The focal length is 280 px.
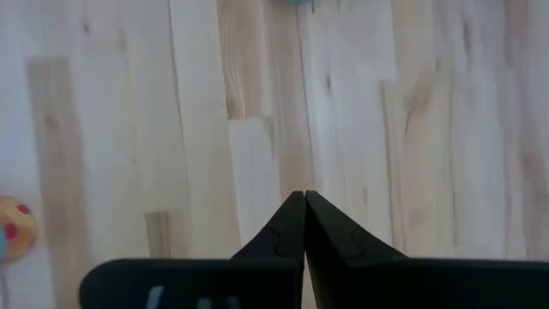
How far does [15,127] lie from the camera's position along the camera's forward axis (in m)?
0.262

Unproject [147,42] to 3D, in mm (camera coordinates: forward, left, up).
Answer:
(273, 130, 113)

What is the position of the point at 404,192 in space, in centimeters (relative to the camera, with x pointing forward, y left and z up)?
(29.0, -13.4, -3.9)

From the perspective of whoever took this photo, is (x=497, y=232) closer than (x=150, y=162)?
No

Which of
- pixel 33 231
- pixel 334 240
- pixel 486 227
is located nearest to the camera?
pixel 334 240

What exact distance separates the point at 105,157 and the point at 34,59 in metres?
0.118

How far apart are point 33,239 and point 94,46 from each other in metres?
0.194

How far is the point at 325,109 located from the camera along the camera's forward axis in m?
0.285

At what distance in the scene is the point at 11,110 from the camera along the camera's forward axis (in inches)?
10.33

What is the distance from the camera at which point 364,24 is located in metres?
0.290

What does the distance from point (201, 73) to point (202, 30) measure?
4.4 centimetres

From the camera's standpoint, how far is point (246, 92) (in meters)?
0.279

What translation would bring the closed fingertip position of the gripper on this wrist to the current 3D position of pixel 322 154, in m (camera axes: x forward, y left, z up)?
(0.175, -0.035, 0.019)

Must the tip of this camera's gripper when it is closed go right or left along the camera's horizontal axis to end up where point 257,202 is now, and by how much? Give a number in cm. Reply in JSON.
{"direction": "left", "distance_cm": 3.0}

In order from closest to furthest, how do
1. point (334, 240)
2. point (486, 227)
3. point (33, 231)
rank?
1. point (334, 240)
2. point (33, 231)
3. point (486, 227)

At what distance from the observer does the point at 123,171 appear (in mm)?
269

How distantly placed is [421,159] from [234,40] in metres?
0.232

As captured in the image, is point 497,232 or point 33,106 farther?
point 497,232

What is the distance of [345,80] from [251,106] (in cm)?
10.1

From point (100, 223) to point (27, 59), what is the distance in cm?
17.5

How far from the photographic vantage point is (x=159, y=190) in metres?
0.271

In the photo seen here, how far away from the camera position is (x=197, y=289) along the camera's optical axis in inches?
1.33

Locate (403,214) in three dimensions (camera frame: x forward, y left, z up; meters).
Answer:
(0.289, -0.133, -0.062)

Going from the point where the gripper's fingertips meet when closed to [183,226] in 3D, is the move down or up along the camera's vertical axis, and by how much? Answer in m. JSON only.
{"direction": "down", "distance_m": 0.051}

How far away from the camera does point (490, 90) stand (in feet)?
0.982

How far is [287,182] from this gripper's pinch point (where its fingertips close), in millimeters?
172

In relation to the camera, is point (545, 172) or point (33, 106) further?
point (545, 172)
